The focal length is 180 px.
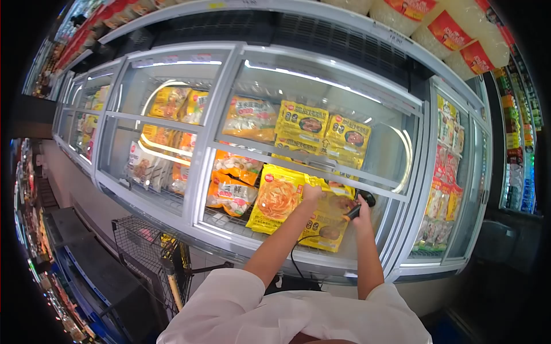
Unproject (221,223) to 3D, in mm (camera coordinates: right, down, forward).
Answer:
(-282, 252, 772)

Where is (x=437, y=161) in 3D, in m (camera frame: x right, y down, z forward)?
(1.055, -0.062, 0.826)

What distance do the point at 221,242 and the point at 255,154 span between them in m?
0.30

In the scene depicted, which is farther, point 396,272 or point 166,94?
point 166,94

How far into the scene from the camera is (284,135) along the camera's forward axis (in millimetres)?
790

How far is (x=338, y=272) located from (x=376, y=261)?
10.72 inches

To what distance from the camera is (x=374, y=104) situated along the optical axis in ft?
2.25

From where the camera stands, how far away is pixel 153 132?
82.4 centimetres

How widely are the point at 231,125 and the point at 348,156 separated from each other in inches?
23.67

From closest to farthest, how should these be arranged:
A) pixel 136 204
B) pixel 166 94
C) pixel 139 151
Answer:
pixel 136 204, pixel 139 151, pixel 166 94

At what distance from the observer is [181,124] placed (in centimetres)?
50.6

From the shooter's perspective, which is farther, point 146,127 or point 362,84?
point 146,127

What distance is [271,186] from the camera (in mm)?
751

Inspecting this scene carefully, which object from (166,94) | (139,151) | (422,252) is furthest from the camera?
(166,94)

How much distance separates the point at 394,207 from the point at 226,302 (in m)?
0.61

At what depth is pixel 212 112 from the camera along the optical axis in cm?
50.1

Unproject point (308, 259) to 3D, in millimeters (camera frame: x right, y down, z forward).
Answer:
(90, 289, 513)

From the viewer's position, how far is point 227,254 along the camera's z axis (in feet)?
2.02

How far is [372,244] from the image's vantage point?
441mm

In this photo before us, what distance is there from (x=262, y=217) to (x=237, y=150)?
13.83 inches

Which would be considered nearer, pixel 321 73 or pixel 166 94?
pixel 321 73

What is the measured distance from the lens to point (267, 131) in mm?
884

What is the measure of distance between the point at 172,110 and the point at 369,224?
1105 millimetres
